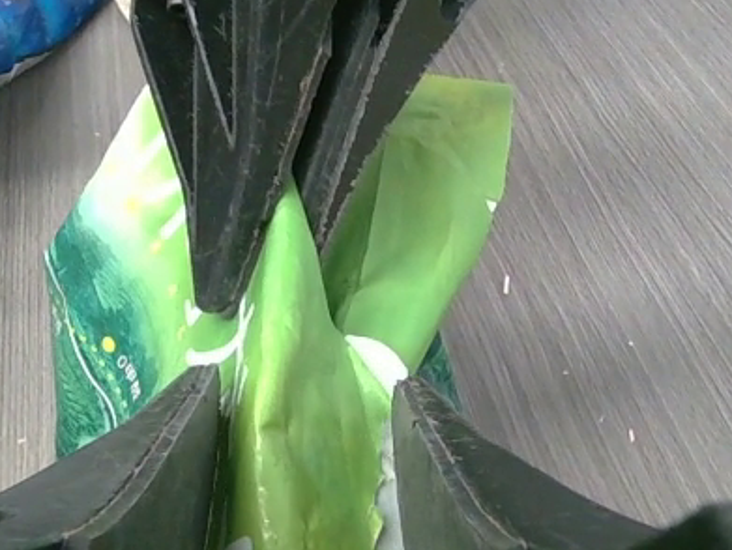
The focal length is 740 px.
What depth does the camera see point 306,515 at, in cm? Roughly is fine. about 13 cm
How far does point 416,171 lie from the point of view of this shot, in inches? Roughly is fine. about 8 in
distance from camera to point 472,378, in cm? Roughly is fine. about 35 cm
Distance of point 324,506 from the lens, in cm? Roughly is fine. about 13 cm
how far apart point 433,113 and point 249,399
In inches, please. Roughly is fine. about 4 in
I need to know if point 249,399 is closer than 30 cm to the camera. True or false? true
